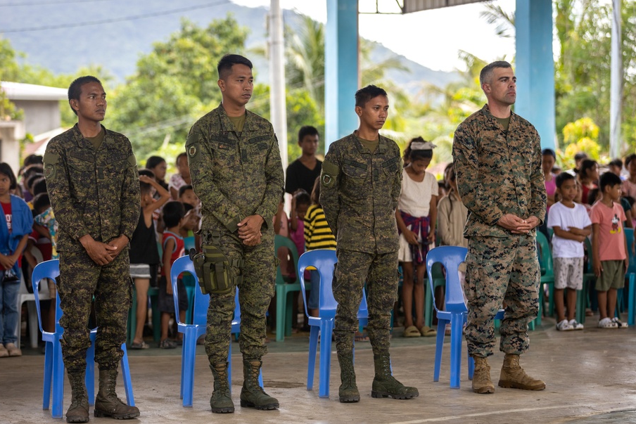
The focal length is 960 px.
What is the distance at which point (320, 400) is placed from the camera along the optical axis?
608 cm

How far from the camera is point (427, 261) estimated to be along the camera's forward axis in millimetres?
7248

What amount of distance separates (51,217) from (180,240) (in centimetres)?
116

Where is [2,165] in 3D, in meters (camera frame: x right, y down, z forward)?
(-2.72, -0.40, 8.28)

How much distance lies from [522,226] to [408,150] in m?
3.01

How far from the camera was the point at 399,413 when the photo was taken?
220 inches

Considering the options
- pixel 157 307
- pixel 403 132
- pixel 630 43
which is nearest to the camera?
pixel 157 307

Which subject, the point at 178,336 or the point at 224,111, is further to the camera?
the point at 178,336

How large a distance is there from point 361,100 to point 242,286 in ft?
4.68

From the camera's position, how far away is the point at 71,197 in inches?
215

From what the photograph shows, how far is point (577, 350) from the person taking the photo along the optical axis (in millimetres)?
7985

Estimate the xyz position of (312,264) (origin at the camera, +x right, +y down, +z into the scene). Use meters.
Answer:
(-0.04, 0.38, 6.99)

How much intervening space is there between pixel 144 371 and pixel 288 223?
2907 millimetres

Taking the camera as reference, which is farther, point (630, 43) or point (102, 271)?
point (630, 43)

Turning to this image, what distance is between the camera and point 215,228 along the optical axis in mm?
5647

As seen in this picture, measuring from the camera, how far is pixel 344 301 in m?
6.08

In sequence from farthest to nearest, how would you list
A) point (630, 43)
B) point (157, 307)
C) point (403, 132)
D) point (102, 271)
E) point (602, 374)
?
point (403, 132)
point (630, 43)
point (157, 307)
point (602, 374)
point (102, 271)

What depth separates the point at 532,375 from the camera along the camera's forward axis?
269 inches

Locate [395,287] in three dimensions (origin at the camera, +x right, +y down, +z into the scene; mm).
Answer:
(493, 477, 6112)

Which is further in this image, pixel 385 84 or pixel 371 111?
pixel 385 84

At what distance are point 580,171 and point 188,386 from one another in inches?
262

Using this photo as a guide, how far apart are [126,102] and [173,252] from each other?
35.1 m

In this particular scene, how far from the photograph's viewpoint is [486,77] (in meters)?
6.29
